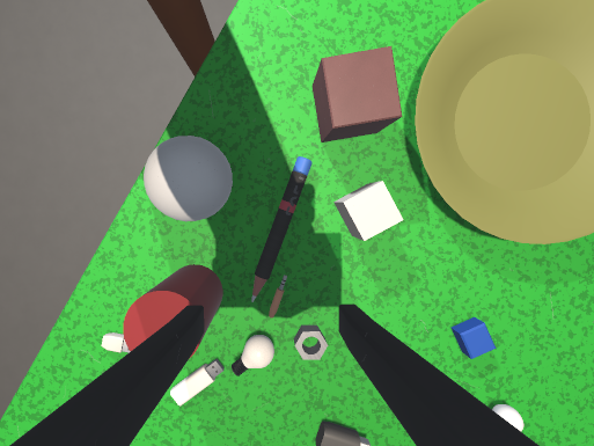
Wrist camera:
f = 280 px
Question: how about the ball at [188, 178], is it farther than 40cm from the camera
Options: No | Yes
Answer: No

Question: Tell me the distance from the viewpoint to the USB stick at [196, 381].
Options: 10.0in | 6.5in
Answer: 10.0in

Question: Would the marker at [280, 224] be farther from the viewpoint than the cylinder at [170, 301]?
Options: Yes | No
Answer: Yes

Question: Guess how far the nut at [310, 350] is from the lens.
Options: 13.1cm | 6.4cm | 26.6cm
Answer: 26.6cm

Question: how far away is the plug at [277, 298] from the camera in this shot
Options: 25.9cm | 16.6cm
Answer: 25.9cm

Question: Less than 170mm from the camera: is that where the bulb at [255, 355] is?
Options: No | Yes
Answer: No

